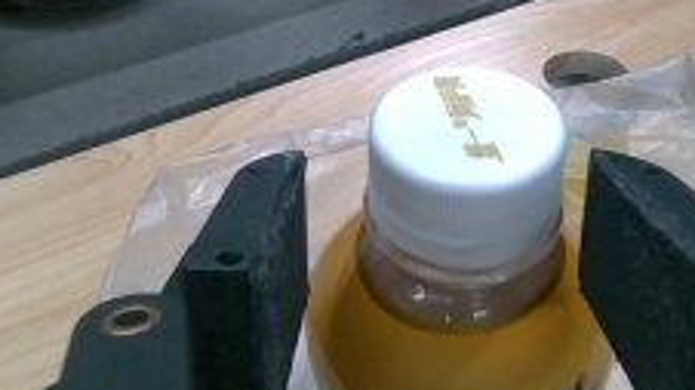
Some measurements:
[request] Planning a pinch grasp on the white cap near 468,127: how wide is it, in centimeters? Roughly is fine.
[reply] About 2 cm across.
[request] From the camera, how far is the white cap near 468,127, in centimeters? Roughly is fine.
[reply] That's 8 cm.
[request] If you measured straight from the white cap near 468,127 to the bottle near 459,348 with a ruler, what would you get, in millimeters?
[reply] Roughly 30 mm in a straight line.
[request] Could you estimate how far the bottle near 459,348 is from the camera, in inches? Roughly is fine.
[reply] It's about 4 in away.
